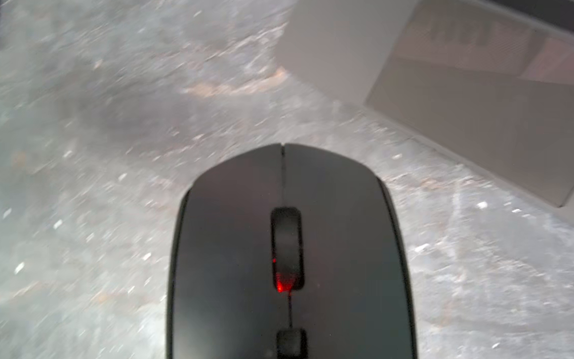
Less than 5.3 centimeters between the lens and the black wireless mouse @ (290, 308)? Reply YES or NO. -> NO.
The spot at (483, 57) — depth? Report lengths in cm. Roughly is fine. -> ~23 centimeters.
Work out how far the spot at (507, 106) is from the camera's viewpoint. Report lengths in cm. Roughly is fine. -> ~23 centimeters.
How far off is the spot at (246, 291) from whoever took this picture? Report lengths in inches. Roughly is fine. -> ~3 inches.
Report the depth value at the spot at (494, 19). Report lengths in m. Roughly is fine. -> ~0.23 meters.
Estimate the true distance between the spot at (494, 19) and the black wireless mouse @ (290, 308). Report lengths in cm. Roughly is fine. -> ~25 centimeters.
